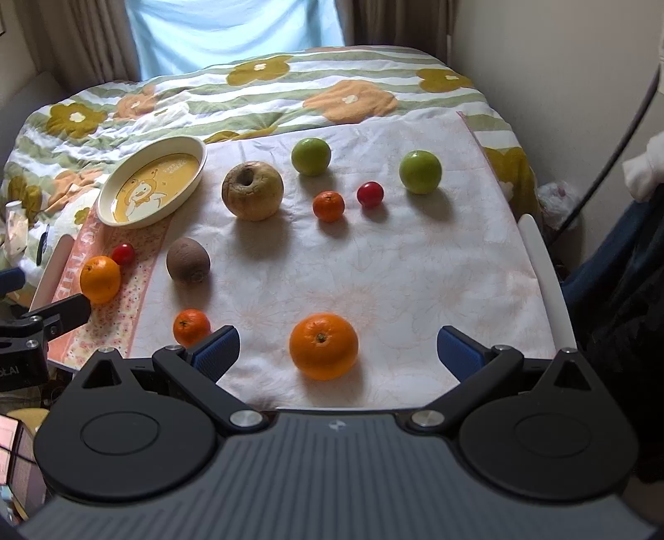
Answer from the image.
Depth to the empty cream plate, please. Report lengths in centimetres.
approx. 37.6 centimeters
How far is it from the kiwi @ (187, 260) over to the large apple @ (252, 191)? Report lengths in centimetres.
approx. 10.3 centimeters
What's the grasp width for the large apple? Report lengths in centimetres.
approx. 7.3 centimeters
